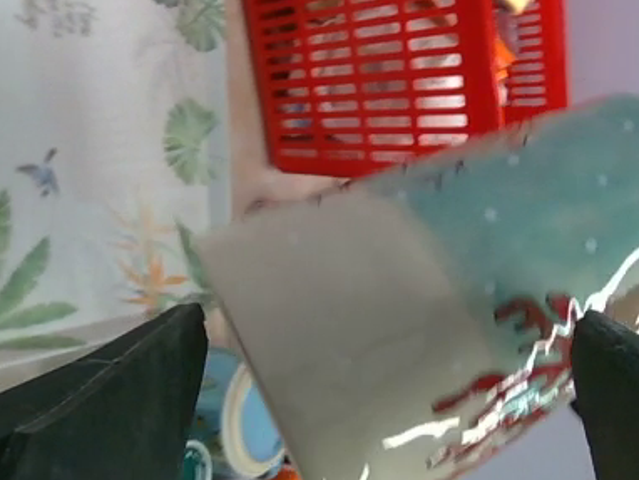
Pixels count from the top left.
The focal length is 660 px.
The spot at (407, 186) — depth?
169 millimetres.
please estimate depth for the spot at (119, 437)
106 millimetres.
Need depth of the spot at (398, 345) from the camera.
144 millimetres.
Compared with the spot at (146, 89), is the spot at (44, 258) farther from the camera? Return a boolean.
False
